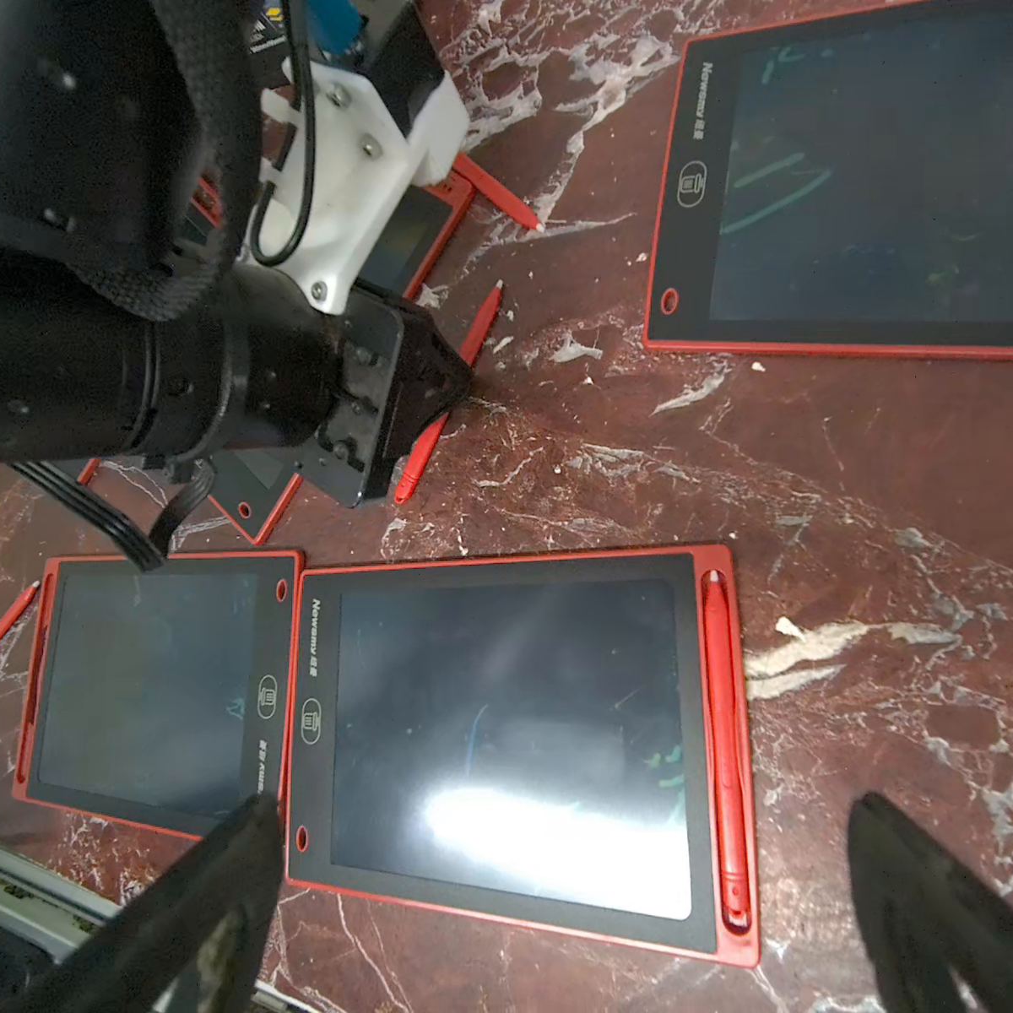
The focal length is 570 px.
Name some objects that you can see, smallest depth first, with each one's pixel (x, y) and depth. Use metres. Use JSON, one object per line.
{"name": "red LCD writing tablet", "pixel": [557, 743], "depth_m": 0.244}
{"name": "red LCD writing tablet", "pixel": [157, 699], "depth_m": 0.331}

